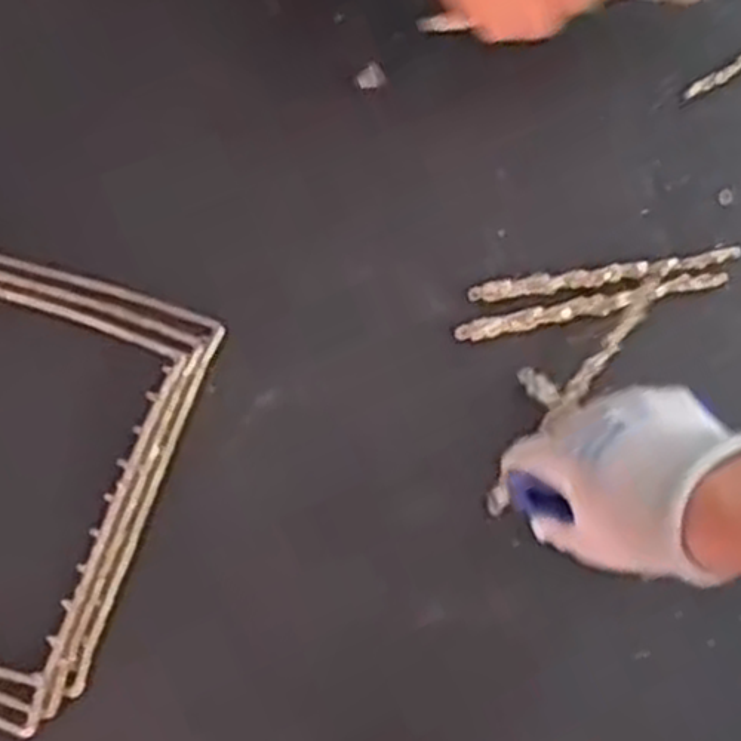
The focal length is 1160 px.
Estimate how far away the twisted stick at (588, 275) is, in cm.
67.7
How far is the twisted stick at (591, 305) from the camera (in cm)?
67.2
